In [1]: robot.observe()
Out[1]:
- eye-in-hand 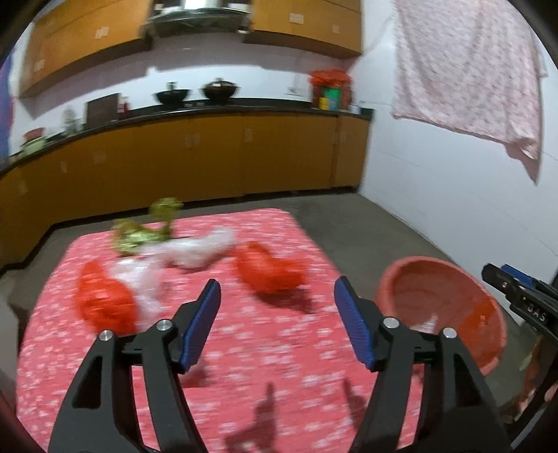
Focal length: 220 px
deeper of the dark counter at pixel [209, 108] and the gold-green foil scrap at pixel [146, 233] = dark counter
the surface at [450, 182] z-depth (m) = 1.097
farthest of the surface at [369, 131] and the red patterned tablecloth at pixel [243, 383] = surface at [369, 131]
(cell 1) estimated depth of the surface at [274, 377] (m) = 0.183
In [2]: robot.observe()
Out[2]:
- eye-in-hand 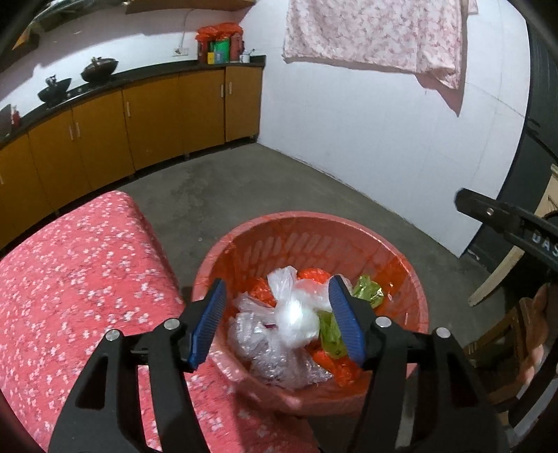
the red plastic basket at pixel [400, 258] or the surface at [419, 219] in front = red plastic basket at pixel [400, 258]
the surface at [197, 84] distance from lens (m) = 1.261
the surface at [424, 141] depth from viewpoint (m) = 0.913
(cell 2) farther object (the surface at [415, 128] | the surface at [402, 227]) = surface at [402, 227]
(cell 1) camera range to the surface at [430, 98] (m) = 1.046
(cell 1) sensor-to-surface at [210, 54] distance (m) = 1.471
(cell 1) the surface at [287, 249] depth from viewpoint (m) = 0.383
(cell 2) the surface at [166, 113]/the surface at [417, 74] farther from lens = surface at [166, 113]
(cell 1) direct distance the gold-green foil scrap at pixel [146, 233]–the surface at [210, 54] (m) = 2.015
